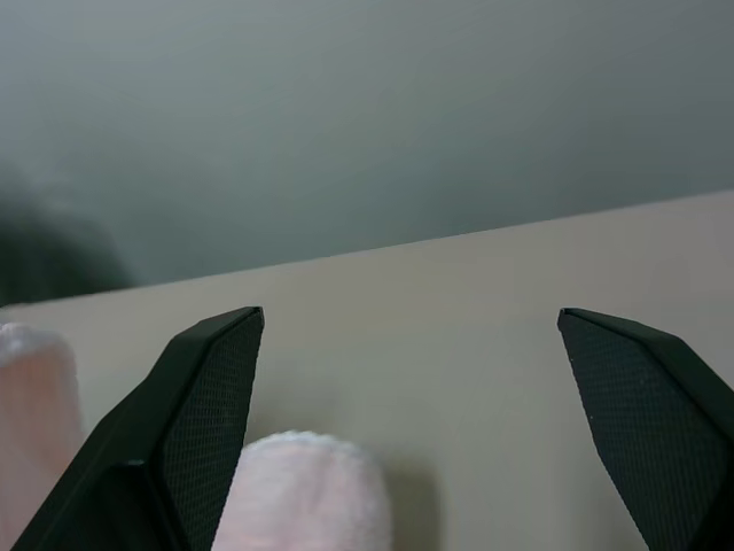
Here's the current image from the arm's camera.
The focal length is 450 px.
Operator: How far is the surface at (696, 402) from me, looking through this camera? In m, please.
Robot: approx. 0.063 m
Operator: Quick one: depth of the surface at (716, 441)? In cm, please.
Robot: approx. 6.0 cm
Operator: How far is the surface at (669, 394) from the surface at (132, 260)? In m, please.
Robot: approx. 1.007 m
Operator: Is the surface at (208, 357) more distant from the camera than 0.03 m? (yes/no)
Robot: yes
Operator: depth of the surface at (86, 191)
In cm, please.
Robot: approx. 88.3 cm
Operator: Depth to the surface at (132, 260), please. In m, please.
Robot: approx. 0.929 m
